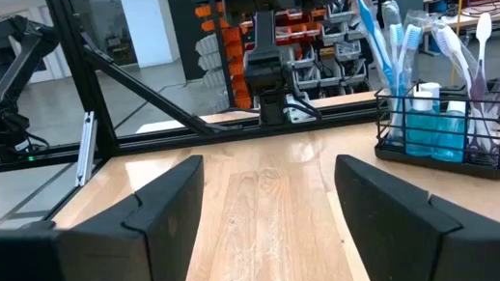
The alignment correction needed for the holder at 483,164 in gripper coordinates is 0.292 meters right and 0.138 meters down.
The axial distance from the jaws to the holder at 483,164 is 0.239 meters.
